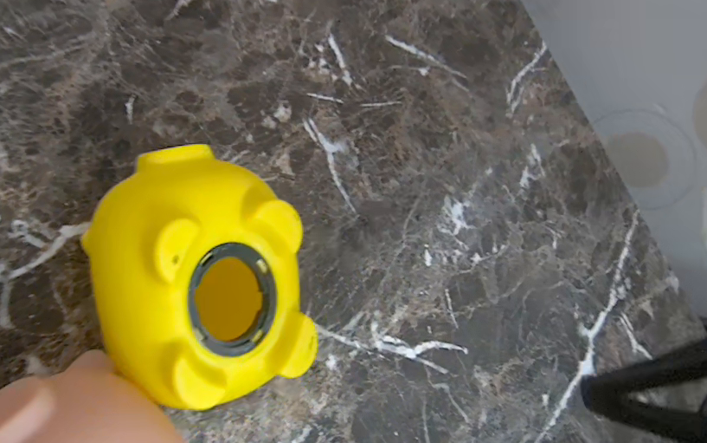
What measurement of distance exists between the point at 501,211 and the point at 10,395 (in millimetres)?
400

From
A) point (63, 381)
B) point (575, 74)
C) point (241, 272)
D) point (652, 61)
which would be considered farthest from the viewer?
point (575, 74)

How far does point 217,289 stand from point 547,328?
334mm

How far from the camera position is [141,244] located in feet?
0.755

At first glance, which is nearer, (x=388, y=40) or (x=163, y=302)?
(x=163, y=302)

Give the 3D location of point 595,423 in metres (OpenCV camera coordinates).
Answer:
(0.181, 0.149, 0.519)

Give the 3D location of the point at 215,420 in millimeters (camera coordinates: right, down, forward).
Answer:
(-81, 107, 328)

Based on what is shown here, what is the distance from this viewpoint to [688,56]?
60.6 centimetres

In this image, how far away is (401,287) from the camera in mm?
432

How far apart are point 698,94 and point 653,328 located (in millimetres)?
205

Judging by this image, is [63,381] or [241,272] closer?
[63,381]

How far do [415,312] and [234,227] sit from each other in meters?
0.212

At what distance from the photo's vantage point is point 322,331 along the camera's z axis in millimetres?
384

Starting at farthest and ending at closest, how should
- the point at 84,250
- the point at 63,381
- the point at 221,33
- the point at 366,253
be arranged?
the point at 366,253
the point at 221,33
the point at 84,250
the point at 63,381

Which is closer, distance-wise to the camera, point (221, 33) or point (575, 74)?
point (221, 33)

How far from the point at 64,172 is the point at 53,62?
64 mm

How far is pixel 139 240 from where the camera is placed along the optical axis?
0.759 feet

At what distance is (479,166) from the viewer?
0.508 meters

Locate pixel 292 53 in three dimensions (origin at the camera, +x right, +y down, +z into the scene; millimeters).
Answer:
(-48, -114, 420)

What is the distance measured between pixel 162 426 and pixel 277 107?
0.772 feet

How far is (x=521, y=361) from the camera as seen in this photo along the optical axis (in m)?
0.485

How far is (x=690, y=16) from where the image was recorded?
588 millimetres

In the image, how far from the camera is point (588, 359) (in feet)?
1.743
